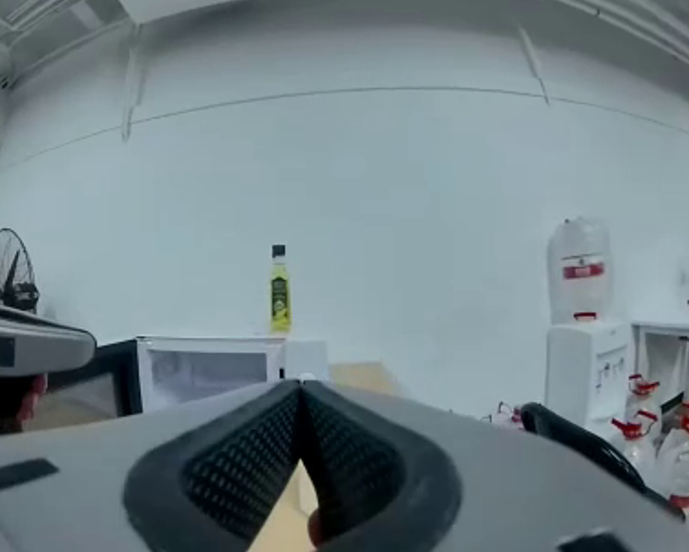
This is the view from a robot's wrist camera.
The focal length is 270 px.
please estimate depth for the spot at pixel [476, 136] ~130.0 cm.
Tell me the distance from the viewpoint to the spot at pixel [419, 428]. ~7.1 cm.
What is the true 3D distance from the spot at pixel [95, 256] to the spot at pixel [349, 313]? ~140.6 cm.
